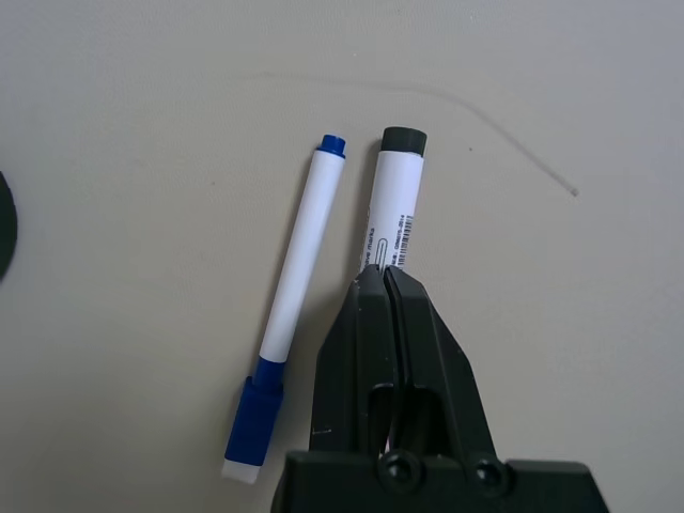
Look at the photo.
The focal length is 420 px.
The width across the black-capped marker works out to 1.4 cm.
Measured along its longest side, the black-capped marker is about 4.4 cm.
The black-capped marker sits 12.8 cm from the camera.
